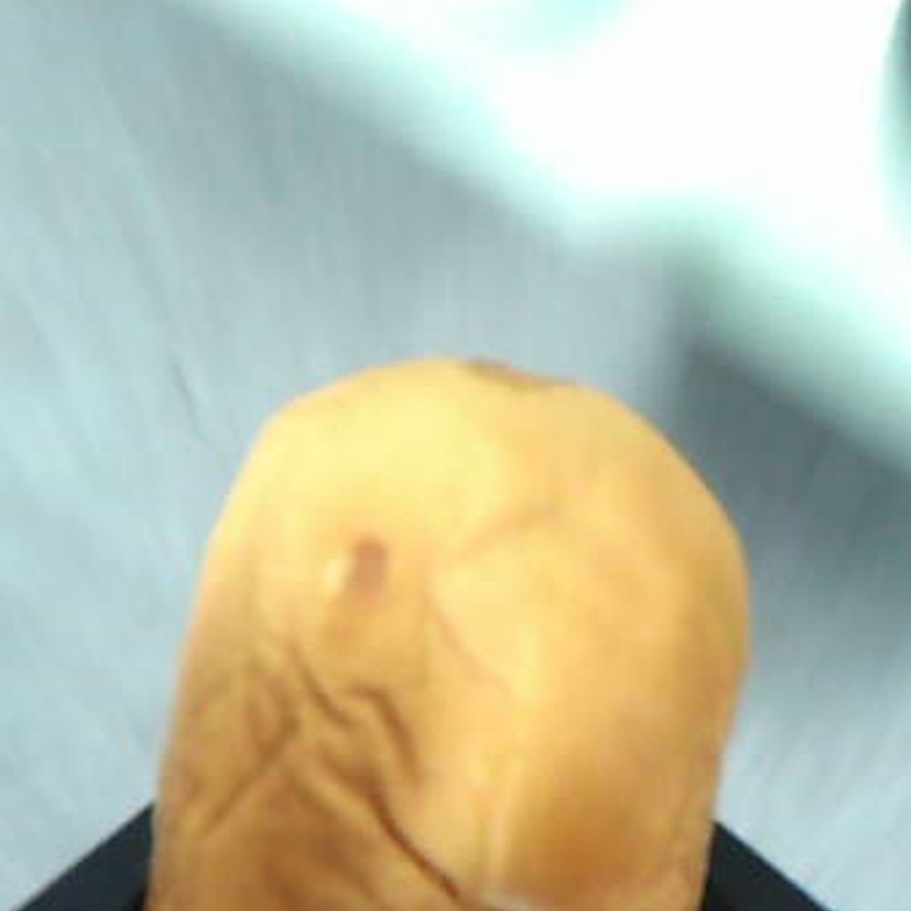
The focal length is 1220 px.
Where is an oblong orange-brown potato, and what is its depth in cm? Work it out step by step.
Pixel: (469, 647)
Edges: (170, 749), (705, 840)
Apparent span = √((705 − 170)² + (840 − 749)²) = 543 px
True span ≈ 4.2 cm
Distance from the camera = focal length × true span ÷ apparent span = 1220 × 4.2 ÷ 543 = 9.4 cm
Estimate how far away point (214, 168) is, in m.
0.22
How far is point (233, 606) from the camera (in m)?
0.09
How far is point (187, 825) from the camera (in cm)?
9.4
